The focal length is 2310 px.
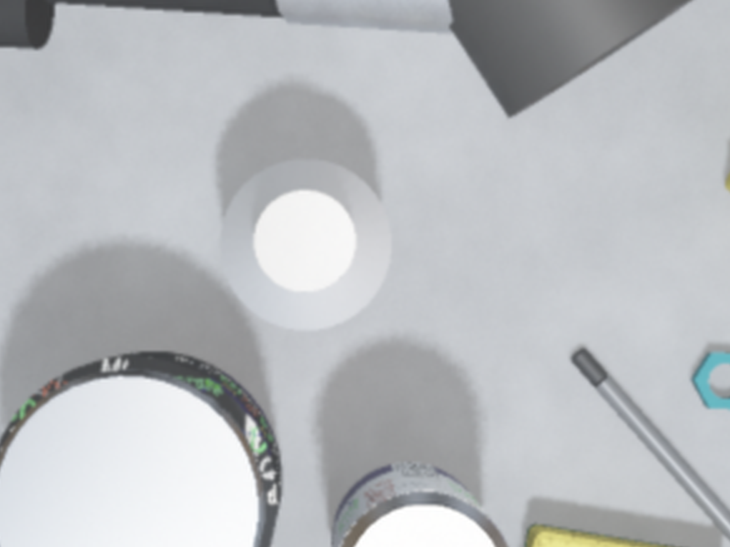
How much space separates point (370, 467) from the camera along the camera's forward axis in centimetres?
80.2

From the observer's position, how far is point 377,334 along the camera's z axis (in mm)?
803

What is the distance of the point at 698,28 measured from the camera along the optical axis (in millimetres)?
807

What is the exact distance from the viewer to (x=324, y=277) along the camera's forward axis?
68.8 centimetres

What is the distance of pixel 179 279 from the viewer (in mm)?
802

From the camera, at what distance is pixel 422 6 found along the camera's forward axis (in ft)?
2.091

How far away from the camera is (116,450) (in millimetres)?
680

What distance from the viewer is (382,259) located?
72.0 cm

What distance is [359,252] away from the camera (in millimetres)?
707
